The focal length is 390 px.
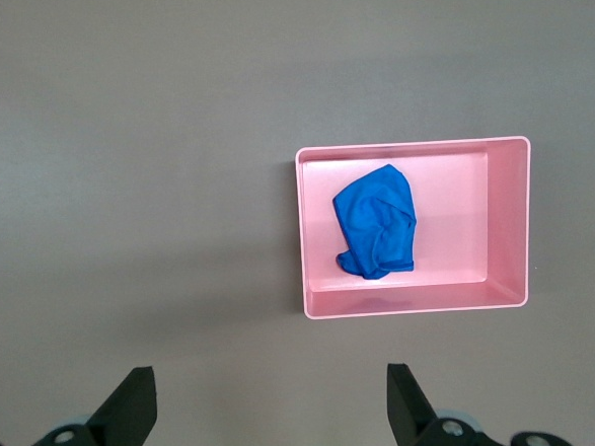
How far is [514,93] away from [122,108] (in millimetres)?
617

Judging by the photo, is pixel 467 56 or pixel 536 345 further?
pixel 536 345

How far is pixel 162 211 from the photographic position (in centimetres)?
63.5

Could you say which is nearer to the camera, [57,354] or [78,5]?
[78,5]

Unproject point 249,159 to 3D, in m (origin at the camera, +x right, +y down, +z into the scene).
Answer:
(-0.076, -0.100, 0.626)

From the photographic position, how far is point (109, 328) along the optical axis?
655 millimetres

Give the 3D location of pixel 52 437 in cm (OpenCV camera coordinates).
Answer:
(-6.5, 5.7, 10.2)

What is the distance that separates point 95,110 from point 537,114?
0.70 metres

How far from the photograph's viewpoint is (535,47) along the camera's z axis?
1.992 ft

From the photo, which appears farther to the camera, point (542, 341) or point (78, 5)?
point (542, 341)

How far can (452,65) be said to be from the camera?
61.0 cm

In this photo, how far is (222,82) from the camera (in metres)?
0.61

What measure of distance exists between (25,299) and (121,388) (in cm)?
65.8

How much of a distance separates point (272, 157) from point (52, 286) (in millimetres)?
425

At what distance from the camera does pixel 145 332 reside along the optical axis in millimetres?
656

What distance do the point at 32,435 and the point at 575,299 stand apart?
96.3 cm

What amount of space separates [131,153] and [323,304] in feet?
1.27

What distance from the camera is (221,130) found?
621mm

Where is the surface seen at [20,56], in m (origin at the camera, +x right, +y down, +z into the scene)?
(-0.430, -0.259, 0.608)

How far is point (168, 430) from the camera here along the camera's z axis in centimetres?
67.5

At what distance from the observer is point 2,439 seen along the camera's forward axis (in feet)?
2.22
